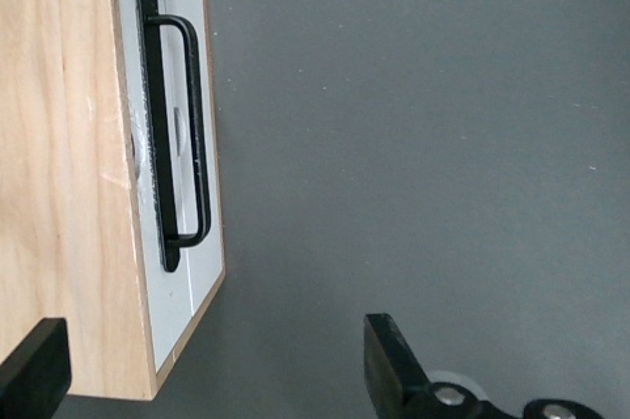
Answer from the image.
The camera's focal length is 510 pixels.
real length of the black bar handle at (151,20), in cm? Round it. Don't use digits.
sixteen centimetres
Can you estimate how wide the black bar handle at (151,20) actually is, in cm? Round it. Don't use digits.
four centimetres
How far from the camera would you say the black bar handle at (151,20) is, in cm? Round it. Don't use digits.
thirty-four centimetres
